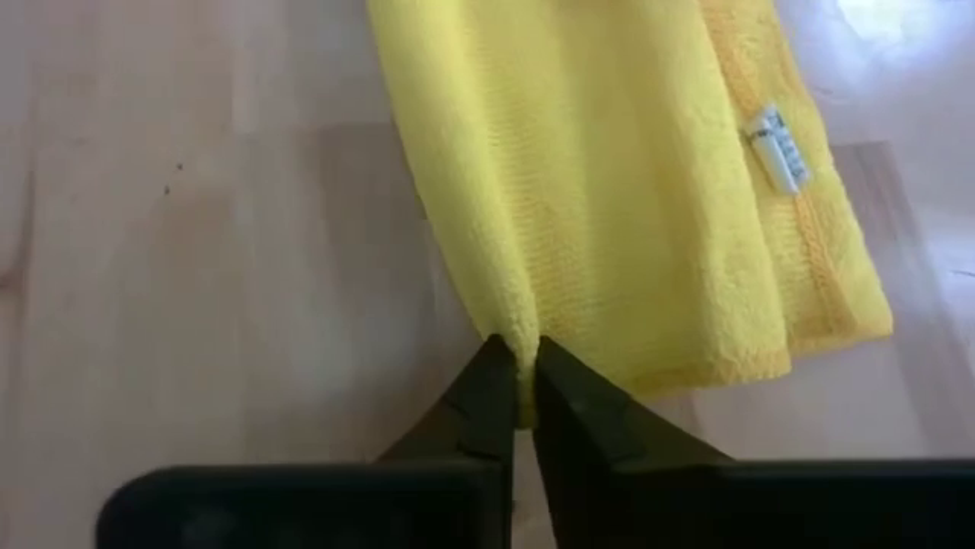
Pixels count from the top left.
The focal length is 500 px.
Question: Actual length of the small white tag, please. (Unit: millimetres) No need to be exact.
Answer: 21 mm.

Question: Estimate, in the real 3D scene, the distance from the yellow cloth @ x=631, y=249 to the small white tag @ x=770, y=138. (Unit: millimetres) No need to be exact.
Answer: 45 mm.

